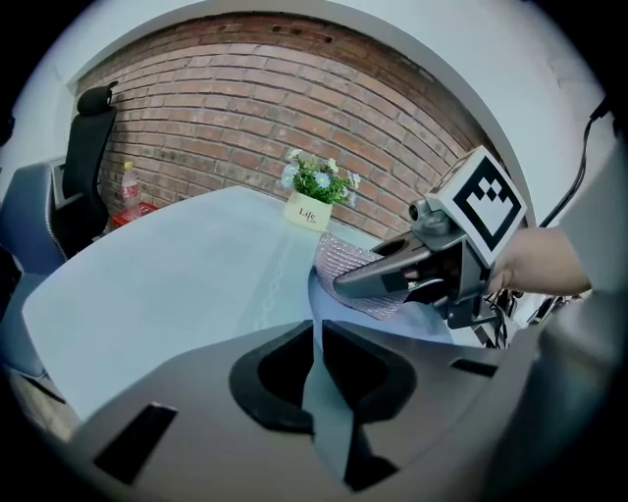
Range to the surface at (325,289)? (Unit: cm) about 17.4cm
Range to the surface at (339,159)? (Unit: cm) about 44.4cm
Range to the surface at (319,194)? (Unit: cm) about 33.2cm
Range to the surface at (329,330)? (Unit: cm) about 9.4cm
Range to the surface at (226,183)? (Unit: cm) about 47.3cm
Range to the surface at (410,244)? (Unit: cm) about 12.9cm
